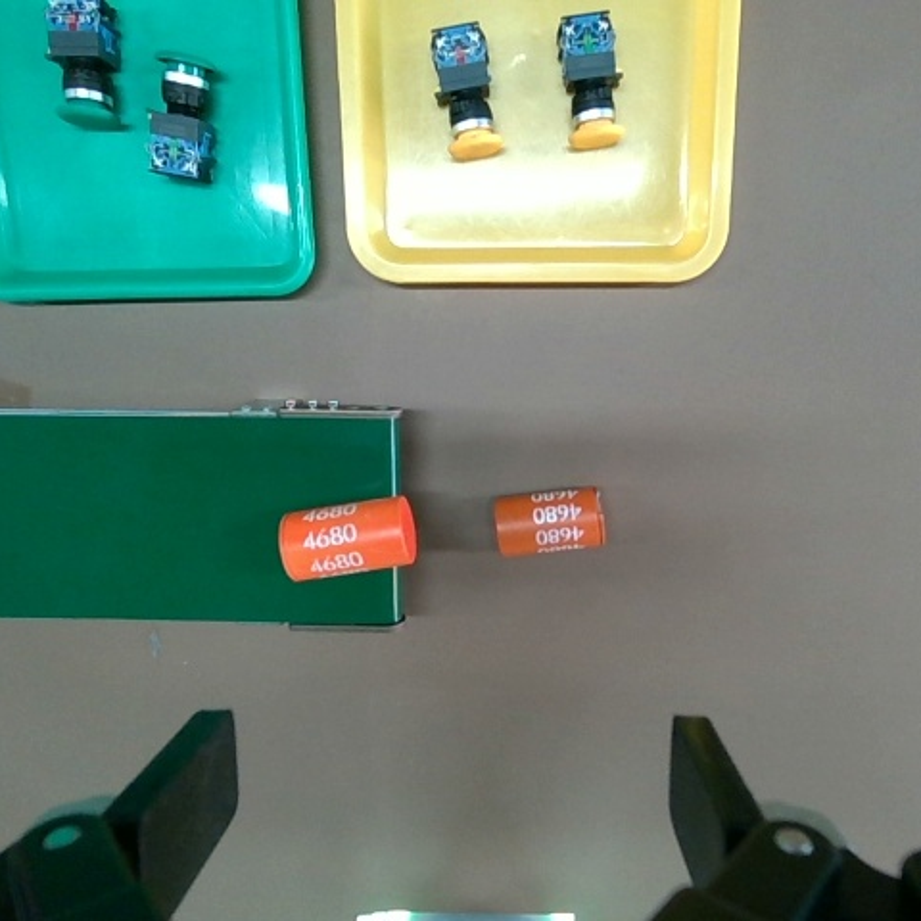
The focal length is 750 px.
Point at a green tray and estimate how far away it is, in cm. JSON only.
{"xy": [64, 215], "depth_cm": 53.6}
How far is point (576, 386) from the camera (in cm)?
56.1
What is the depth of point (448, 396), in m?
0.563
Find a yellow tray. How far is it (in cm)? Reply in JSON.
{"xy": [540, 212], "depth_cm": 53.6}
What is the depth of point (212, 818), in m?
0.138
